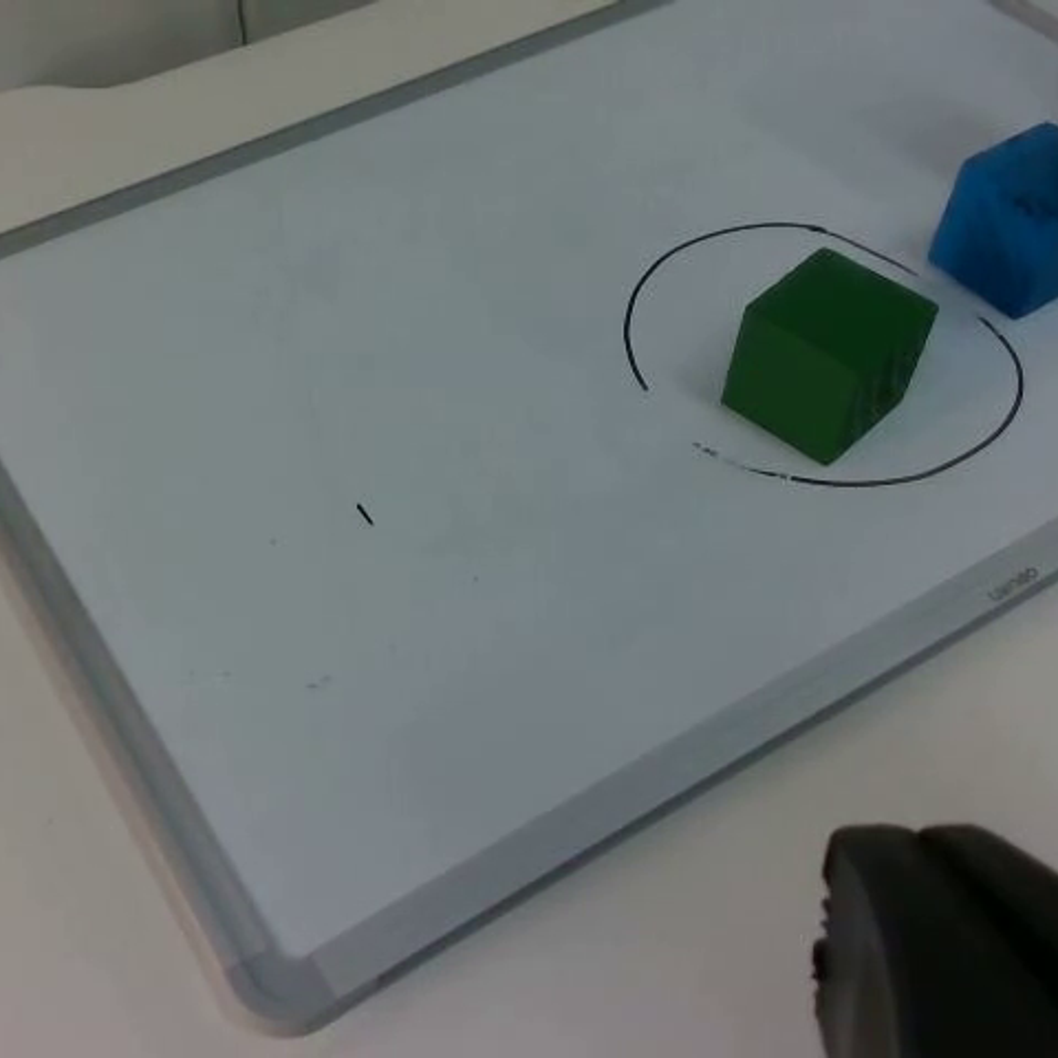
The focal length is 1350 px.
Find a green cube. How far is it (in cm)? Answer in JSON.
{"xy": [827, 353], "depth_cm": 48.2}
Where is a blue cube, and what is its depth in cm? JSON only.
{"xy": [1019, 214], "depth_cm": 54.5}
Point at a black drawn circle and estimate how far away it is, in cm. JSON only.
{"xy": [633, 331], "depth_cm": 56.4}
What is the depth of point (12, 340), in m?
0.578
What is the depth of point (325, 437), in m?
0.533
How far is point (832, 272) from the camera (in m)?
0.506
